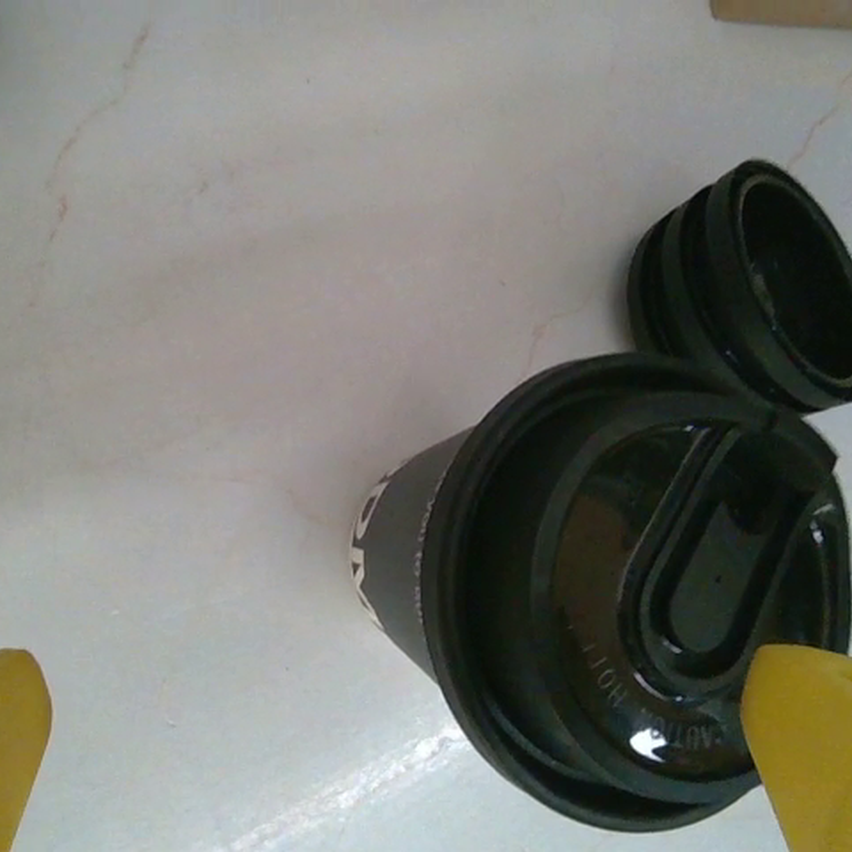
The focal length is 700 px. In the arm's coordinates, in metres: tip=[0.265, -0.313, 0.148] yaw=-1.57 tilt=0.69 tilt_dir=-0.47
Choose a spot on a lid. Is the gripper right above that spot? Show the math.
Lid: pixel (746, 288)
Where the gripper would land: (249, 601)
Error right in the image ≈ 0.139 m
Error up in the image ≈ 0.092 m
Image right, in the arm's axes = (cos(yaw), sin(yaw)) = (cos(-1.57), sin(-1.57)) = (0.001, -1.000)
Image up, in the arm's axes = (-sin(yaw), cos(yaw)) = (1.000, 0.001)
Move = error right × image right + error up × image up = 0.139 × (0.001, -1.000) + 0.092 × (1.000, 0.001) = (0.092, -0.139) m
New position = tip + move = (0.265, -0.313) + (0.092, -0.139) = (0.357, -0.452) m
Distance to move = √(0.092² + (-0.139)²) = 0.167 m
Lined up (within 0.02 m)? 0.167 ≥ 0.02, so no
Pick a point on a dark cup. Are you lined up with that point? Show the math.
Dark cup: pixel (584, 563)
Where the gripper would land: (249, 601)
Error right in the image ≈ 0.036 m
Error up in the image ≈ 0.015 m
Image right, in the arm's axes = (cos(yaw), sin(yaw)) = (cos(-1.57), sin(-1.57)) = (0.001, -1.000)
Image up, in the arm's axes = (-sin(yaw), cos(yaw)) = (1.000, 0.001)
Move = error right × image right + error up × image up = 0.036 × (0.001, -1.000) + 0.015 × (1.000, 0.001) = (0.015, -0.036) m
New position = tip + move = (0.265, -0.313) + (0.015, -0.036) = (0.280, -0.349) m
Distance to move = √(0.015² + (-0.036)²) = 0.039 m
Lined up (within 0.02 m)? 0.039 ≥ 0.02, so no
